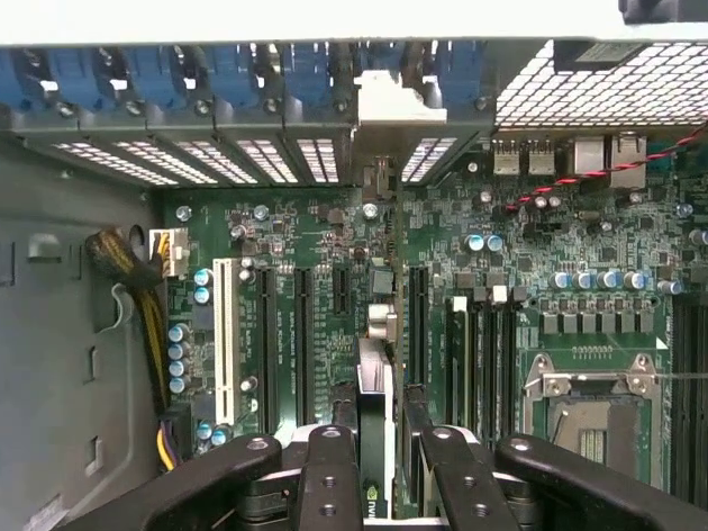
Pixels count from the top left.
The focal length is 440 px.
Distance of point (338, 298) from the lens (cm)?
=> Depth: 22.9 centimeters.
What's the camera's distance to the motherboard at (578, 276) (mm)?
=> The motherboard at (578, 276) sits about 230 millimeters away.
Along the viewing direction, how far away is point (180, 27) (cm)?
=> Looks like 8.7 centimeters.
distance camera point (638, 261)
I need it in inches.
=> The depth is 9.3 inches.
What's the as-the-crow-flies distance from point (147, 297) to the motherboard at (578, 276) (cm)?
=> About 21.7 centimeters.
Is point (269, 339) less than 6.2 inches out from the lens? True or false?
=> False
